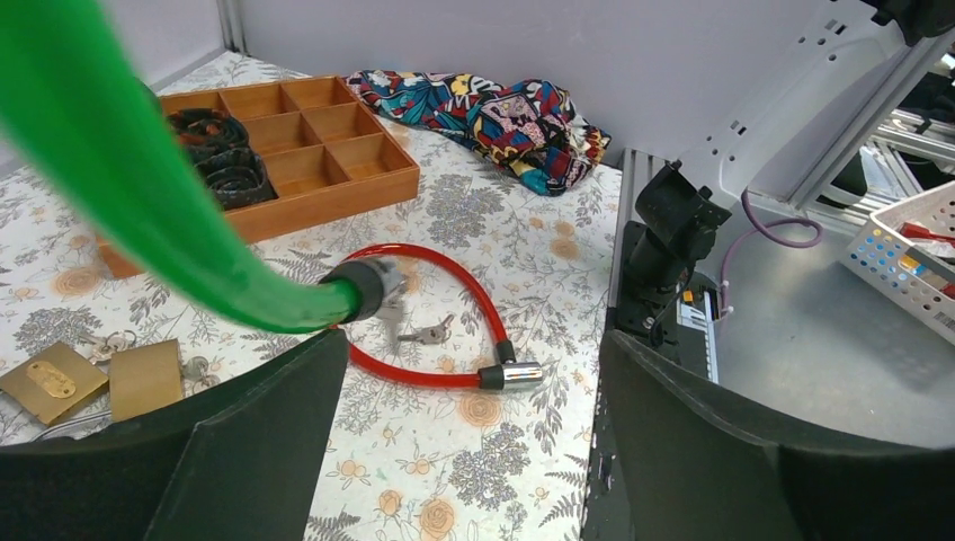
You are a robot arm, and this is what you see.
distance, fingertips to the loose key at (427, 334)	35.6cm
